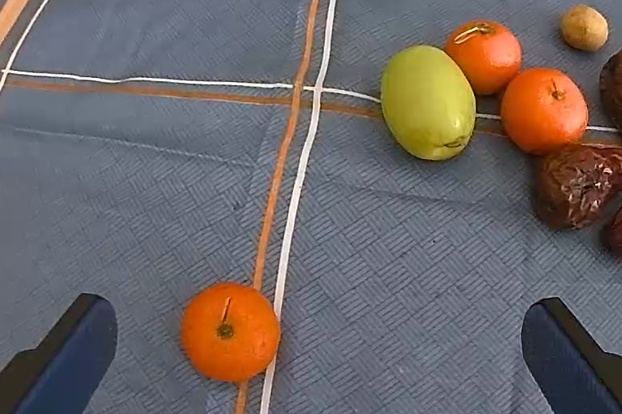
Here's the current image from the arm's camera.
Along the camera's viewing axis, the green fruit at (428, 99) is 192 millimeters out.
From the green fruit at (428, 99) to the small tan fruit at (583, 26) it is 106 millimeters.
The green fruit at (428, 99) has a width of 38 millimeters.
